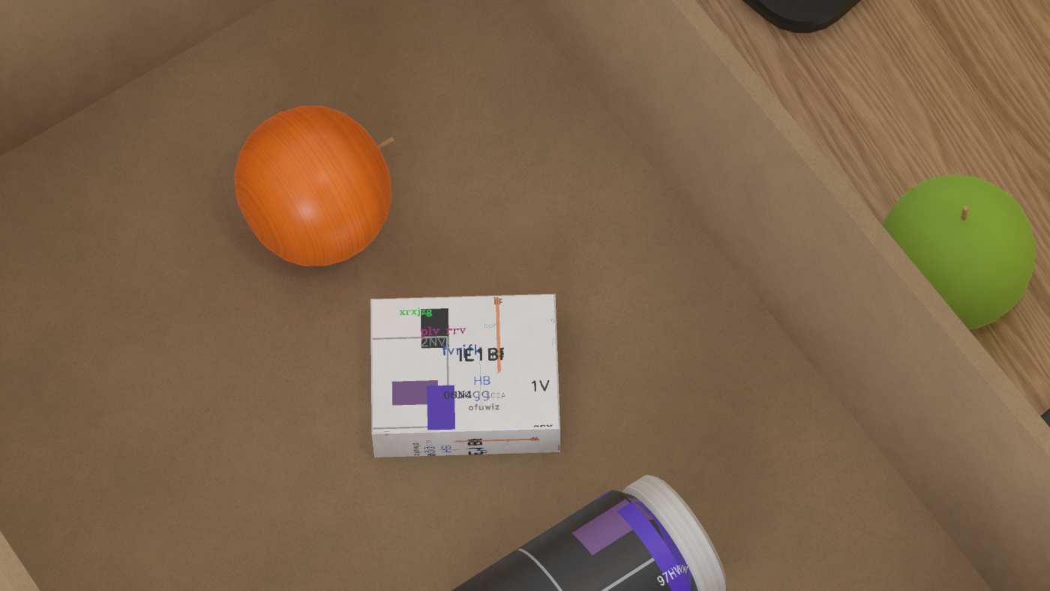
- Quick check: how far is the box at (x=464, y=376) from pixel (x=95, y=305), in meters? Digits only.
= 0.19
- Depth to the box at (x=464, y=376), please. In meters, please. Digits only.
= 1.63
- How far from the camera would you say pixel (x=1028, y=558) is, in meters? Digits only.
= 1.55
- How far away does pixel (x=352, y=545) sit from the point where this was shot, in meters? Digits only.
= 1.62
- What's the spatial distance between pixel (x=512, y=330) and pixel (x=746, y=50), in meters? Digits only.
= 0.21
- Say the depth of pixel (x=746, y=50). In meters, please. Digits only.
= 1.75
- Looking at this photo, what's the depth of pixel (x=512, y=330), in meters? Digits only.
= 1.64
- Along the viewing direction, how far away is pixel (x=95, y=305), in meters? Digits only.
= 1.68
